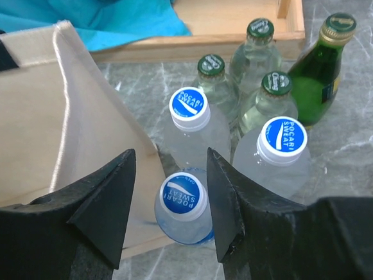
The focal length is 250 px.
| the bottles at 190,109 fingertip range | 50 millimetres |
